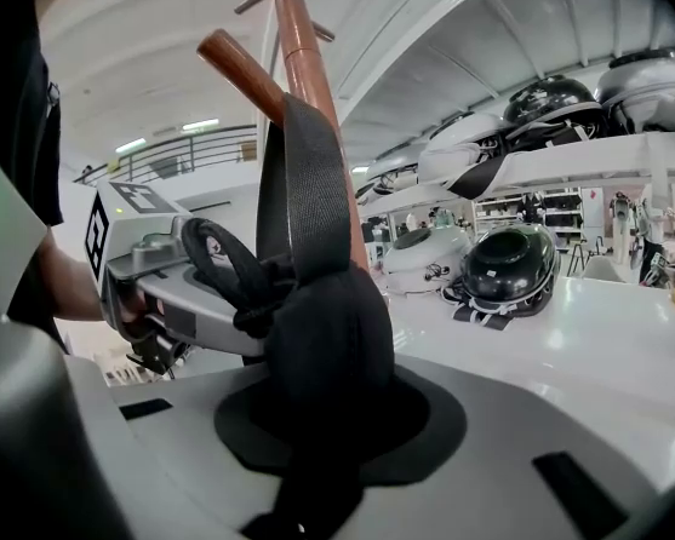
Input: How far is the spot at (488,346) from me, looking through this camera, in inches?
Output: about 14.9 in
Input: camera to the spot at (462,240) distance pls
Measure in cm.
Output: about 77.0 cm
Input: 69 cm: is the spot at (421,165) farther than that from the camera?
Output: no
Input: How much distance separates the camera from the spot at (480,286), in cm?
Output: about 49.3 cm
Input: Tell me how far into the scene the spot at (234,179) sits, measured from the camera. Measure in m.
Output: about 3.294 m
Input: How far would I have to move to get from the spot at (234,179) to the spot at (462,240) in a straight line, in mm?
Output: about 4124 mm
